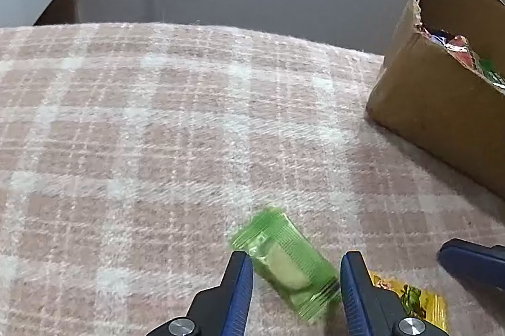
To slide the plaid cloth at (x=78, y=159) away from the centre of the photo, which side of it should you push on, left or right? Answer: right
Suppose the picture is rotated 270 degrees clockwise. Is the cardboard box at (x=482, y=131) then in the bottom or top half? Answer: top
